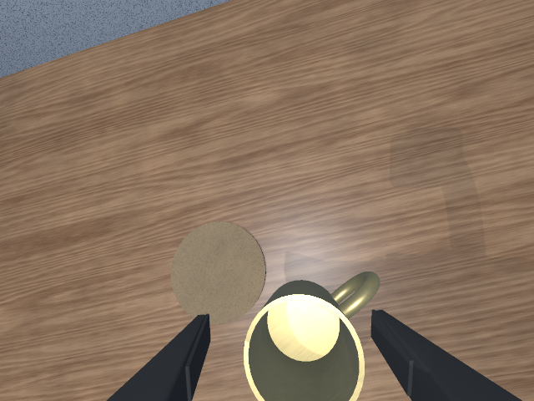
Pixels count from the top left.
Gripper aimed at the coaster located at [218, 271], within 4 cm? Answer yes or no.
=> no
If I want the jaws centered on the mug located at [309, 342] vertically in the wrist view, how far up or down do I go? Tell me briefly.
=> 8.4 cm down in the tool frame.
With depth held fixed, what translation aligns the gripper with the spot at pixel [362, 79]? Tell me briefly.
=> 9.6 cm right and 16.8 cm up, roughly.
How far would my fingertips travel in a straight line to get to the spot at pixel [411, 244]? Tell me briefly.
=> Something like 16.9 cm.
